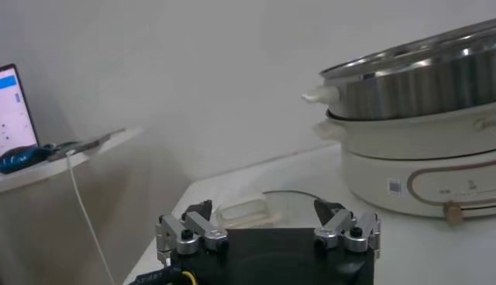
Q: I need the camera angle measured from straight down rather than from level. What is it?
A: 77 degrees.
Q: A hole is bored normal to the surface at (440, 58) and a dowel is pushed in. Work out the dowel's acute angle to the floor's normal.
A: 84 degrees.
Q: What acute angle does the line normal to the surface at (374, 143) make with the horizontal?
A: 5 degrees.
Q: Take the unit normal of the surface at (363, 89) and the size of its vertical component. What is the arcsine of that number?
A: 1 degree.
